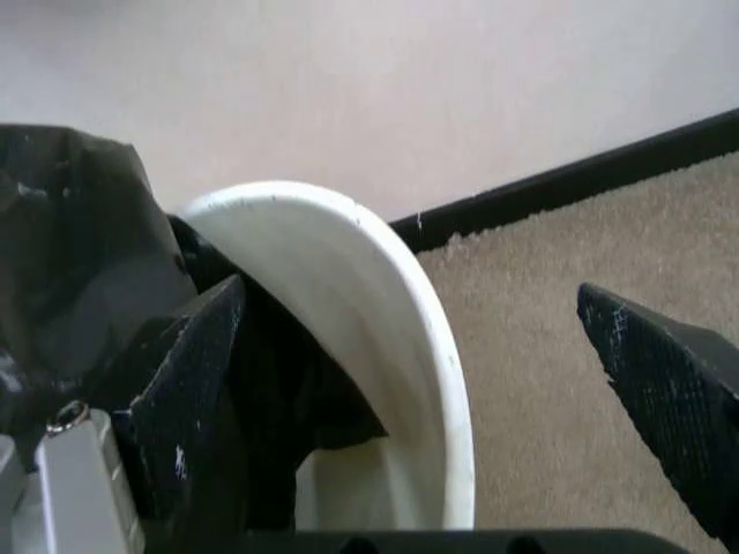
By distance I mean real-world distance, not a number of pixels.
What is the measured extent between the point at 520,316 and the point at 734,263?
0.801 feet

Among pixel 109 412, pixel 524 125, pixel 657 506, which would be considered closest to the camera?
pixel 109 412

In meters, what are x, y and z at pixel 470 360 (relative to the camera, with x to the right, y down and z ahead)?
(0.128, 0.074, 0.454)

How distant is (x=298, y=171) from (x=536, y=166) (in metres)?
0.306

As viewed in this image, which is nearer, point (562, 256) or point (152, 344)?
point (152, 344)

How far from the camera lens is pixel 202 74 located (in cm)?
36.9

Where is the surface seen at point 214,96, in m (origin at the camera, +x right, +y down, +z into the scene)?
(-0.155, -0.141, 0.383)

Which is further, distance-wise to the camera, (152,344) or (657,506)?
(657,506)

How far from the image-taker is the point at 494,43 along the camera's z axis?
0.386 meters

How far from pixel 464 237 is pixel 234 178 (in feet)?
1.021

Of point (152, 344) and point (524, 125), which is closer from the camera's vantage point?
point (152, 344)

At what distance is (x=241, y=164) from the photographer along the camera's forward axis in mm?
434

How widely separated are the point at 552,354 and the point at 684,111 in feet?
0.961

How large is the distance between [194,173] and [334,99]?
0.175m

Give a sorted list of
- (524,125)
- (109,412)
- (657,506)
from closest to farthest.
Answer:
(109,412) < (657,506) < (524,125)

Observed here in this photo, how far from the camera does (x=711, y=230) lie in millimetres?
455

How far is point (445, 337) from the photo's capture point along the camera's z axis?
165mm

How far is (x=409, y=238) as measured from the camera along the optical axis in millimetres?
526

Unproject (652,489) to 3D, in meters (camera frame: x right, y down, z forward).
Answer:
(0.271, 0.149, 0.348)

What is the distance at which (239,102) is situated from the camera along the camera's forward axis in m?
0.390

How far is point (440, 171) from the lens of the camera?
1.553ft

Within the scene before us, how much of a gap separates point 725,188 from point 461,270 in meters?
0.344

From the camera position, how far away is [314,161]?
1.452 ft
